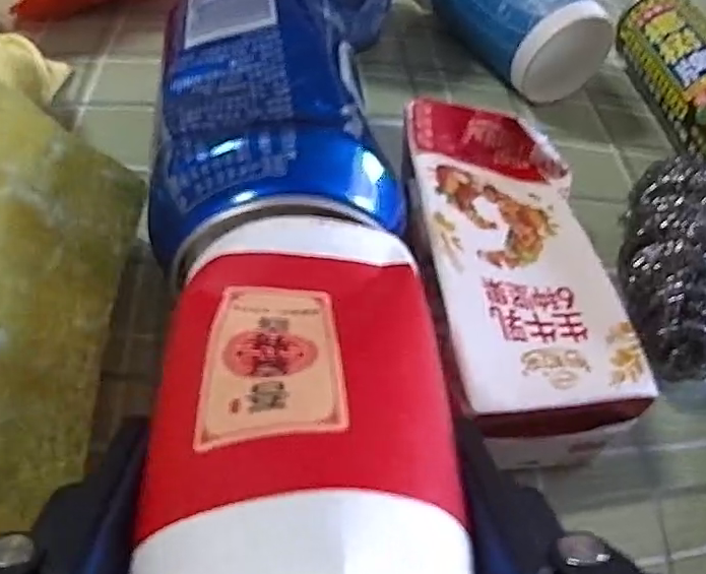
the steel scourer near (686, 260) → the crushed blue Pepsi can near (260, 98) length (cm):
13.1
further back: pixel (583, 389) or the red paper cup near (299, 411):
pixel (583, 389)
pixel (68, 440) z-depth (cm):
12.4
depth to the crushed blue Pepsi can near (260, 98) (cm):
14.0
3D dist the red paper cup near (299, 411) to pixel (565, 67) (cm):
22.0
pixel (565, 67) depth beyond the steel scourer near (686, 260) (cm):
8.0
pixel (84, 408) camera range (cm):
13.1
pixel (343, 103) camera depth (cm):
14.5
